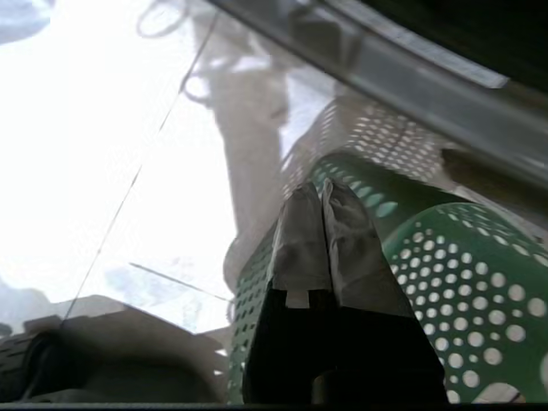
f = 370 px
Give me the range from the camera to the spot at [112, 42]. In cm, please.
Somewhere near 50cm.

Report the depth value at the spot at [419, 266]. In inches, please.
Roughly 23in from the viewpoint.

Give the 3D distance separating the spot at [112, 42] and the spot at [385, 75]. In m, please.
Around 0.41m, point to point.

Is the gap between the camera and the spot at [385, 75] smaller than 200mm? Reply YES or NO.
NO

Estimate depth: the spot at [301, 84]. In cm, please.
It's roughly 57cm from the lens.

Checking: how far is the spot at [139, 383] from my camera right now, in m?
Its depth is about 0.65m.

